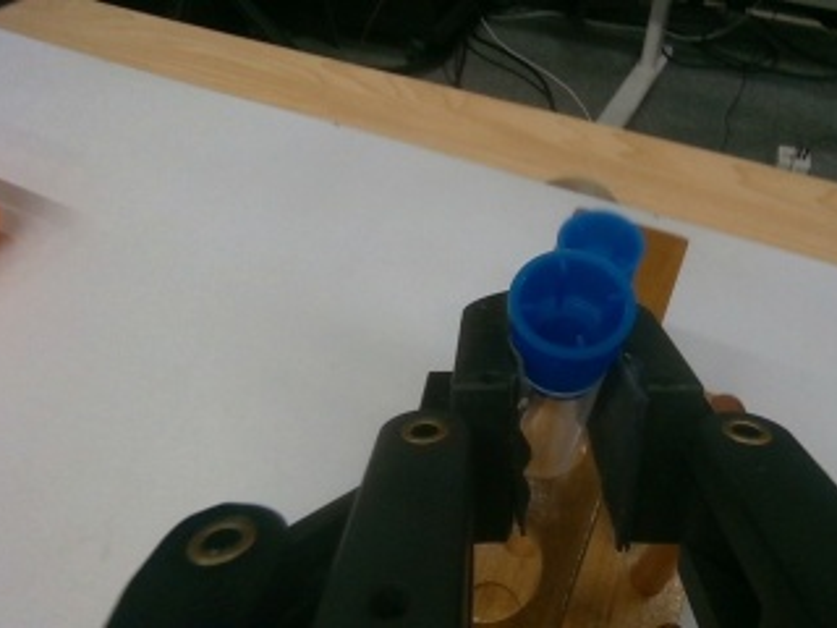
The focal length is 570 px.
Jaw opening for the blue cap seen at <571, 299> (m)? Answer: 0.017 m
